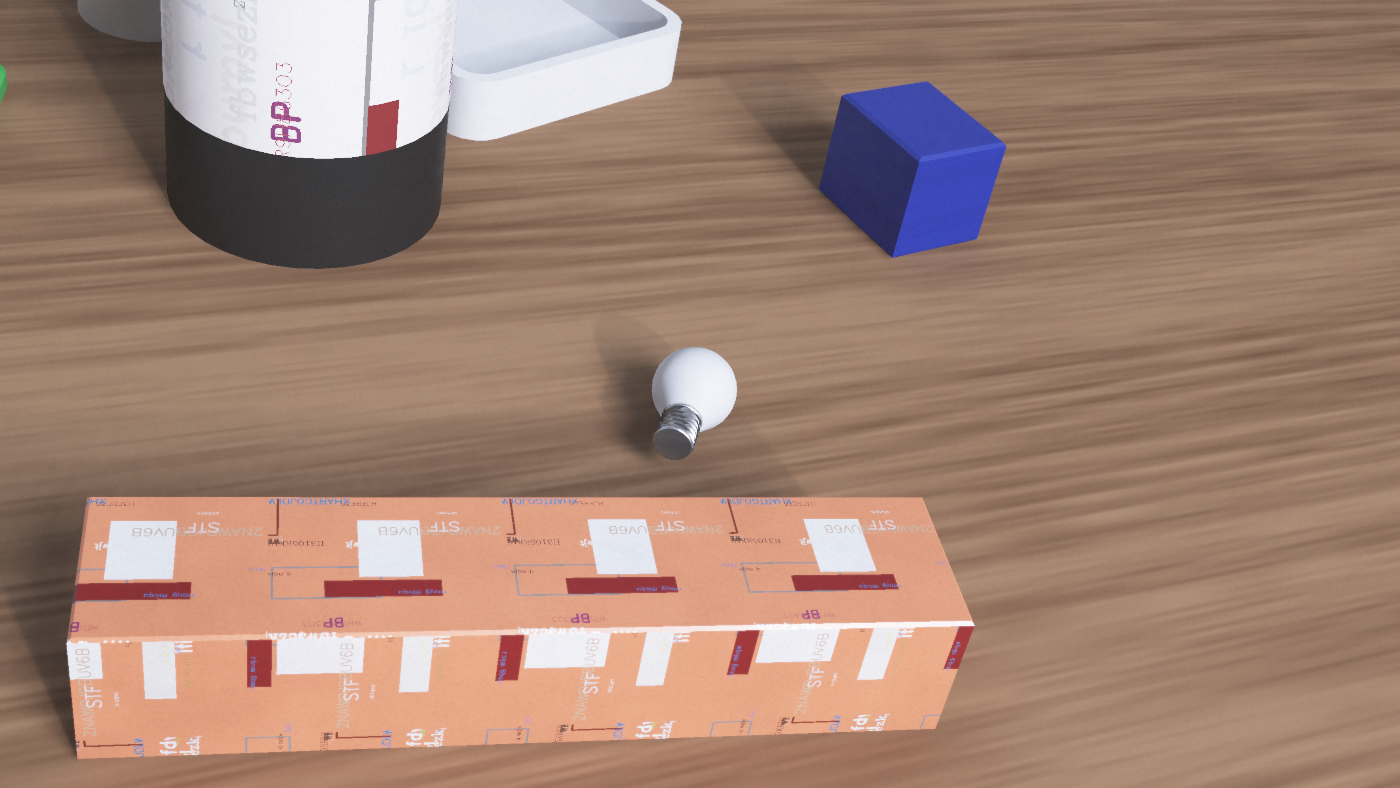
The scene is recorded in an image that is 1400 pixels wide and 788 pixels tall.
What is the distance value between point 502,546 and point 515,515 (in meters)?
0.011

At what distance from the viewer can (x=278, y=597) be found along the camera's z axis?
0.364 m

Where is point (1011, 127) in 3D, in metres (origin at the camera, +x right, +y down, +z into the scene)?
(0.125, -0.107, 0.677)

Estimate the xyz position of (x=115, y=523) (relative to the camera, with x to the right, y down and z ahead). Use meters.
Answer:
(-0.129, 0.029, 0.373)

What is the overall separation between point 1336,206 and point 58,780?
0.522 metres

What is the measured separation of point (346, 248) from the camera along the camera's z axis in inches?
20.62

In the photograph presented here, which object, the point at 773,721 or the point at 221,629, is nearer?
the point at 221,629

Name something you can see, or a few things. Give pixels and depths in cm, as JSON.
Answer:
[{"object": "block", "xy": [910, 167], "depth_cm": 56.4}]

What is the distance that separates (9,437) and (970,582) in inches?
10.23

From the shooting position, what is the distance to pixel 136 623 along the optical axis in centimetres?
35.2

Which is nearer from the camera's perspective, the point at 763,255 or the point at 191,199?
the point at 191,199

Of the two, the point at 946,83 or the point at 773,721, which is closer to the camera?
the point at 773,721

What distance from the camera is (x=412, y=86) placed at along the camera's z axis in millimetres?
503

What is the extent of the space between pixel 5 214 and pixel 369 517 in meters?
0.209

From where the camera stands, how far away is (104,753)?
0.369 metres

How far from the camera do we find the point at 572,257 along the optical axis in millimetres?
553

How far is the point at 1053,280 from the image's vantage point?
59.2 centimetres

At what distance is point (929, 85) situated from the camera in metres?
0.603
